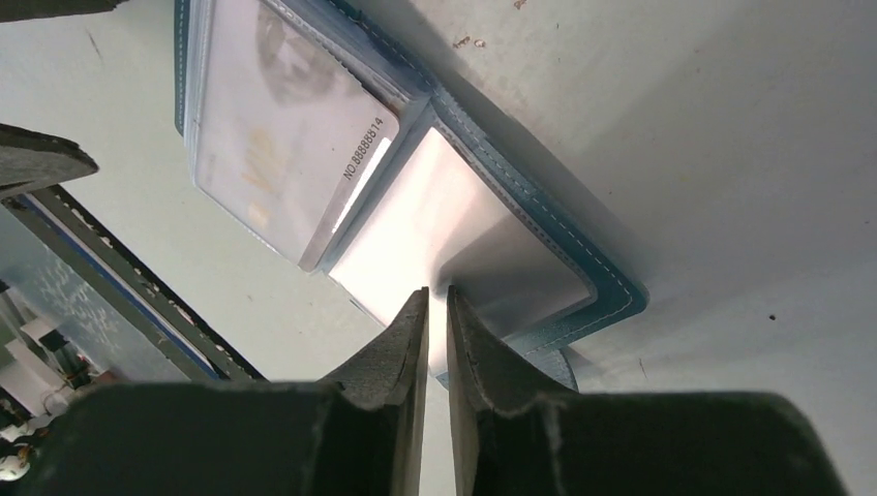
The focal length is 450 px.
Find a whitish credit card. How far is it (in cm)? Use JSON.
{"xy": [297, 131], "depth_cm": 12.4}
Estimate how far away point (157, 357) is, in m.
0.429
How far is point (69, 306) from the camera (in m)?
0.513
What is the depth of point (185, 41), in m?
0.148
